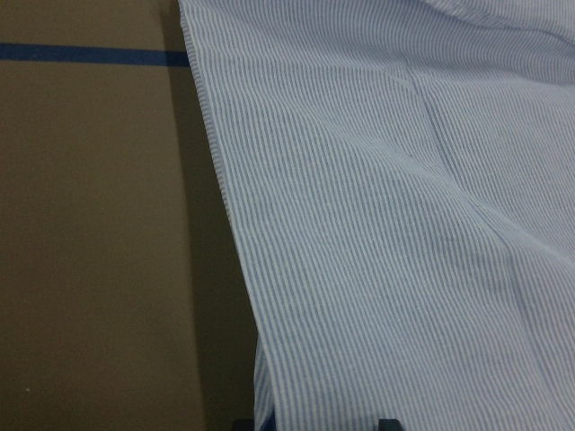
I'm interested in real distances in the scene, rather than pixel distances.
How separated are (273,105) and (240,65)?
0.098 ft

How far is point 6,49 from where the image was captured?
19.7 centimetres

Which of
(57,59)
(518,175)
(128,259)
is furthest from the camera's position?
(518,175)

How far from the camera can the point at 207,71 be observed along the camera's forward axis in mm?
206

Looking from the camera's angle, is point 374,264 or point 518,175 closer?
point 374,264

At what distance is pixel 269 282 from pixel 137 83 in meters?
0.123

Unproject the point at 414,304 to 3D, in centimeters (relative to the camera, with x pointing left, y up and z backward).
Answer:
(-5.6, -3.8, -18.4)

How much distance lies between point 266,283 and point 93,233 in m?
0.077

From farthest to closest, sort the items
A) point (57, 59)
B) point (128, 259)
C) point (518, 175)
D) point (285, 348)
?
1. point (518, 175)
2. point (57, 59)
3. point (128, 259)
4. point (285, 348)

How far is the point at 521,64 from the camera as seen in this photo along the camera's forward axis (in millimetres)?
286

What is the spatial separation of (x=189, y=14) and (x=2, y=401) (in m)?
0.192

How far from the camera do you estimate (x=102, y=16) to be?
0.219 m

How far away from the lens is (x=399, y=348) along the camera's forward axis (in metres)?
0.172

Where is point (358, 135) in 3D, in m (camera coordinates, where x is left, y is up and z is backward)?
(-0.036, 0.043, -0.217)

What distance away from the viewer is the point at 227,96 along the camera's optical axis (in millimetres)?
202

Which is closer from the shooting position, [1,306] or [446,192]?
[1,306]

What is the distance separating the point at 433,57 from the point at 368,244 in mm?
141

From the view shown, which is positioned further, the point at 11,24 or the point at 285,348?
the point at 11,24

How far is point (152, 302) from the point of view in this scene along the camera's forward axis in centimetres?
17.4

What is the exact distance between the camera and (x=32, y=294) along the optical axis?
0.163 meters

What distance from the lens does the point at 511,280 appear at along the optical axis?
199mm

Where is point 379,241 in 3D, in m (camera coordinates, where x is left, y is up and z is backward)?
(-0.042, -0.011, -0.191)

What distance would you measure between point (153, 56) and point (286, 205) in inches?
4.36
